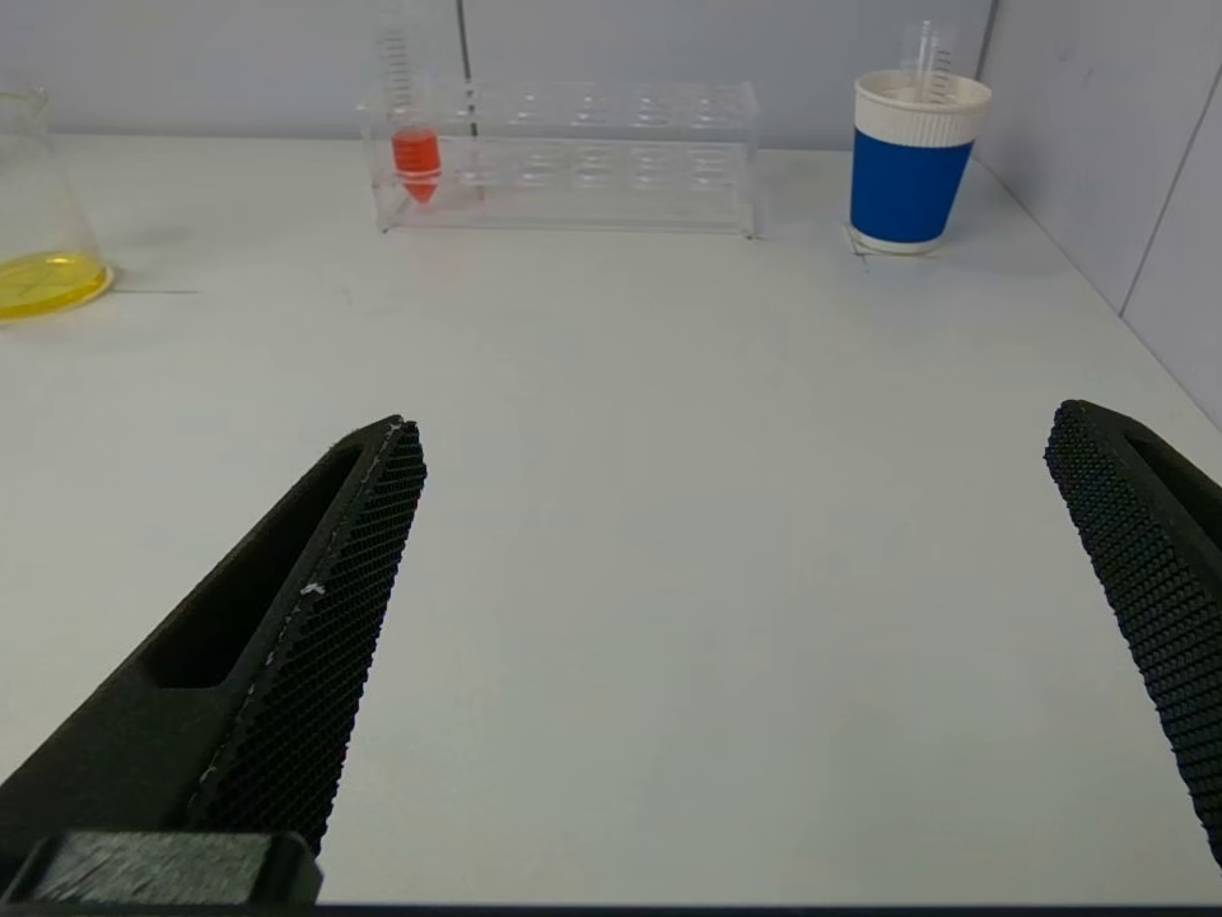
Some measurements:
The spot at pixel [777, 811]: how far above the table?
around 0 mm
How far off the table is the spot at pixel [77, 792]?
around 152 mm
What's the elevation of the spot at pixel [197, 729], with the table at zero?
around 151 mm
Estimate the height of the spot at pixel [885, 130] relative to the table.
around 75 mm
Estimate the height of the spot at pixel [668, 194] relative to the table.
around 20 mm
